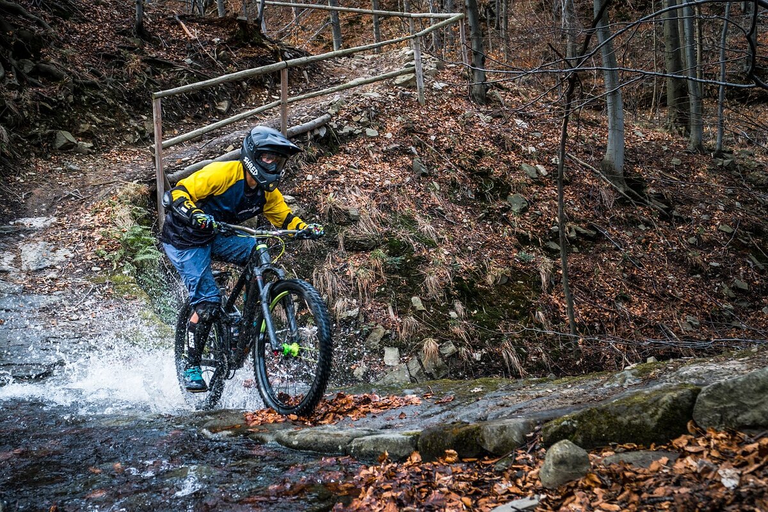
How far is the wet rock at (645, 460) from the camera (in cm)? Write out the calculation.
Edges: (603, 459), (677, 458)
Real size ≈ 32.1 cm
Size in the image = √((677 - 603)² + (459 - 458)²) = 74 px
Focal length ≈ 550 px
Depth = focal length · real size / size in the image = 550 · 32.1 / 74 = 238.6 cm
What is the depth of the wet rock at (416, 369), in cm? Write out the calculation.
Edges: (411, 357), (421, 382)
Real size ≈ 33.5 cm
Size in the image = √((421 - 411)² + (382 - 357)²) = 27 px
Depth = focal length · real size / size in the image = 550 · 33.5 / 27 = 682.4 cm
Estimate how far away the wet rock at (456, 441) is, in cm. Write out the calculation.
Edges: (417, 444), (481, 438)
Real size ≈ 35.8 cm
Size in the image = √((481 - 417)² + (444 - 438)²) = 64 px
Depth = focal length · real size / size in the image = 550 · 35.8 / 64 = 307.7 cm
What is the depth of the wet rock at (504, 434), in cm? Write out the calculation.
Edges: (480, 433), (534, 428)
Real size ≈ 28.7 cm
Size in the image = √((534 - 480)² + (433 - 428)²) = 54 px
Depth = focal length · real size / size in the image = 550 · 28.7 / 54 = 292.3 cm
